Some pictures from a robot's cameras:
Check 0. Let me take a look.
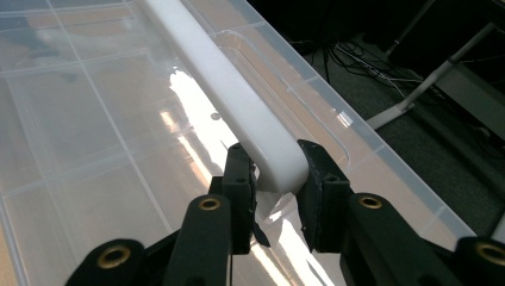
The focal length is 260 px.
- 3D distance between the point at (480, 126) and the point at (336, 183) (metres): 2.07
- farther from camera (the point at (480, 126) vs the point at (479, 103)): point at (480, 126)
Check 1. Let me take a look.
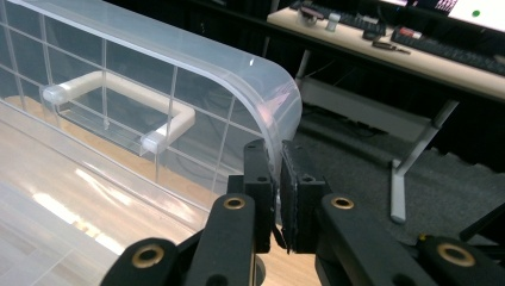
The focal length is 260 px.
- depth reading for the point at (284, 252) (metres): 0.35
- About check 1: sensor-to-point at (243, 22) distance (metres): 0.93
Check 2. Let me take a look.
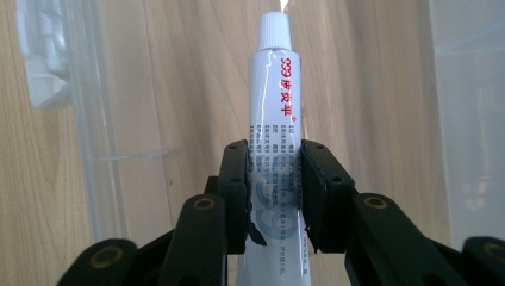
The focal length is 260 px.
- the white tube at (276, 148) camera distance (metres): 0.10
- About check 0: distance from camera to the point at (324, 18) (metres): 1.37
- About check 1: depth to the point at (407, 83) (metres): 0.78
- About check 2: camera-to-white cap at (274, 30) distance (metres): 0.11
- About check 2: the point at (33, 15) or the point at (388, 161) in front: point at (33, 15)
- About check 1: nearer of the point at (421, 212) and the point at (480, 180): point at (421, 212)
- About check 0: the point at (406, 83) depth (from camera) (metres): 1.69
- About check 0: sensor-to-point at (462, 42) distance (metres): 1.51
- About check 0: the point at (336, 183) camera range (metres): 0.08
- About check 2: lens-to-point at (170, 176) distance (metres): 0.18
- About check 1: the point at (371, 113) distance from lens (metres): 1.44
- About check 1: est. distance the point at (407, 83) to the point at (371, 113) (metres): 0.68
